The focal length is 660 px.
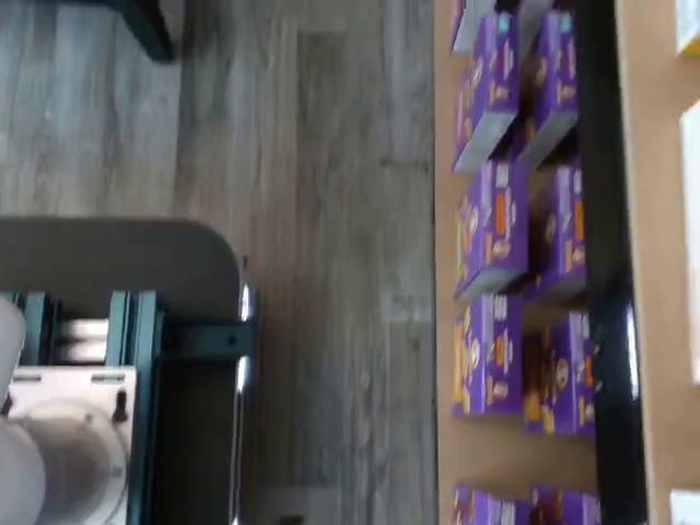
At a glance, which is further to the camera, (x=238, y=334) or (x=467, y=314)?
(x=467, y=314)

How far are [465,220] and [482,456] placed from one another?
0.335 m

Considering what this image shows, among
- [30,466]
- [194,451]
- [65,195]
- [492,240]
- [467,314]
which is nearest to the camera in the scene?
[30,466]

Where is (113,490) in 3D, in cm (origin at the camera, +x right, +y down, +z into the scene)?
(-21.8, 19.1, 58.9)

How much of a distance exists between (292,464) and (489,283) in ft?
1.333

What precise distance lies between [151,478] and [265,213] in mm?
537

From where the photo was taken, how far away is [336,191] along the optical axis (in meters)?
1.099

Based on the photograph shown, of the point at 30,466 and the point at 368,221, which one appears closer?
the point at 30,466

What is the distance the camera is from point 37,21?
1150 millimetres

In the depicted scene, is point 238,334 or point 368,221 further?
point 368,221

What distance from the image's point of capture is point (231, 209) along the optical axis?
108.6 centimetres

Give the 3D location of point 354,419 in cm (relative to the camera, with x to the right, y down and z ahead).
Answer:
(-0.7, 22.4, 101.7)

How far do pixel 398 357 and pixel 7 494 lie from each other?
69.4 centimetres

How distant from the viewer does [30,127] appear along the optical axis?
1104 mm

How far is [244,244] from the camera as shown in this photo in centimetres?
107.3

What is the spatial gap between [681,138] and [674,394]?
0.440ft

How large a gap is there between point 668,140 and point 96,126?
98.4 cm

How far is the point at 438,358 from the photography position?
0.978 meters

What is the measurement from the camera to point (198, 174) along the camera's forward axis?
1.097 m

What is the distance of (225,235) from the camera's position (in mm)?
1075

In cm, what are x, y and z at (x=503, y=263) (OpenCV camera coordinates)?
(17.6, -1.4, 80.3)

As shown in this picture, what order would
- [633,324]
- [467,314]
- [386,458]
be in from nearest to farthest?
[633,324]
[467,314]
[386,458]

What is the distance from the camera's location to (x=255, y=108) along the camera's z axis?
1128 mm
